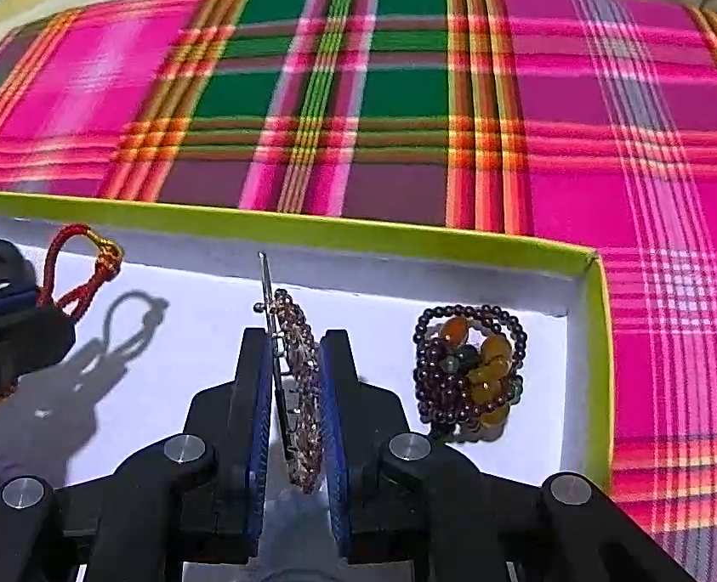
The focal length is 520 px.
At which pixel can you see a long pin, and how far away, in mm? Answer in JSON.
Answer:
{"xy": [298, 393], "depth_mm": 121}

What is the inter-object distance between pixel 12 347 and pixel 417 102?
173 millimetres

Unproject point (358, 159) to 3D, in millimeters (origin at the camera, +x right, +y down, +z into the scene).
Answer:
(0, -49, 193)

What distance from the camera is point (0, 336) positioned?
0.11 m

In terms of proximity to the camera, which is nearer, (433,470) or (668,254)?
(433,470)

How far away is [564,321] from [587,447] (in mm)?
43

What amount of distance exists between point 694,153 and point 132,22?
309 mm

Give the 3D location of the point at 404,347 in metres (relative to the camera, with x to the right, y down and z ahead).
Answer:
(0.014, 0.017, 0.153)

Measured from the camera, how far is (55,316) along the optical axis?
123mm

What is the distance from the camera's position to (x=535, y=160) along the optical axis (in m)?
0.18

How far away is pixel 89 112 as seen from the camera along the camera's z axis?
228 mm

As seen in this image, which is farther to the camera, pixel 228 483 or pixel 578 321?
pixel 578 321

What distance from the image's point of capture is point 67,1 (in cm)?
44.9

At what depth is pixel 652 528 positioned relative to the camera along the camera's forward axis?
120 millimetres

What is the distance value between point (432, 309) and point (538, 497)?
77mm

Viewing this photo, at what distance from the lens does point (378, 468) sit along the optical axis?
8.3 cm

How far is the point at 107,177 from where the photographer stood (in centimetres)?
20.4

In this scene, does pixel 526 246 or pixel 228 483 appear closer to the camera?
pixel 228 483
